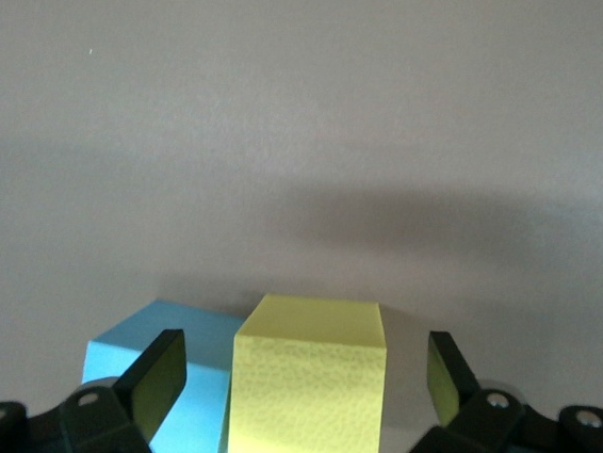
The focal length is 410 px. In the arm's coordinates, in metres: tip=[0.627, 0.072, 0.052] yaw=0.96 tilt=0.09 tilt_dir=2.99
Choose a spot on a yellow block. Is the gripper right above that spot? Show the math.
Yellow block: at (309, 365)
Spot straight below the gripper: (306, 357)
Gap right in the image: about 0.001 m
Gap up in the image: about 0.000 m
Image right, in the arm's axes = (cos(yaw), sin(yaw)) = (cos(0.96), sin(0.96)) = (0.574, 0.819)
Image up, in the arm's axes = (-sin(yaw), cos(yaw)) = (-0.819, 0.574)
Move = gap right * image right + gap up * image up = 0.001 * (0.574, 0.819) + 0.000 * (-0.819, 0.574) = (0.001, 0.001) m
Goal = tip + move = (0.627, 0.072) + (0.001, 0.001) = (0.628, 0.073) m
Distance to move = sqrt(0.001^2 + 0.001^2) = 0.001 m
Lined up (within 0.02 m)? 0.001 < 0.02, so yes
